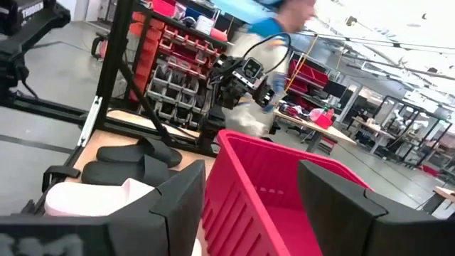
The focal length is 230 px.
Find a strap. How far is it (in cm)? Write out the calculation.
Pixel: (158, 150)
Edge pixels: (139, 140), (171, 156)
Size in the image = √((171 − 139)² + (156 − 140)²) = 36 px
Real size ≈ 10.5 cm
Distance = focal length × real size ÷ size in the image = 230 × 10.5 ÷ 36 = 67.1 cm
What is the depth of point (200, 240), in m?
0.500
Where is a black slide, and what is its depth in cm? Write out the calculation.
Pixel: (129, 153)
Edge pixels: (101, 147), (180, 153)
Size in the image = √((180 − 101)² + (153 − 147)²) = 79 px
Real size ≈ 22.8 cm
Distance = focal length × real size ÷ size in the image = 230 × 22.8 ÷ 79 = 66.4 cm
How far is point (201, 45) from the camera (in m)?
2.219
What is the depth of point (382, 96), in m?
5.434
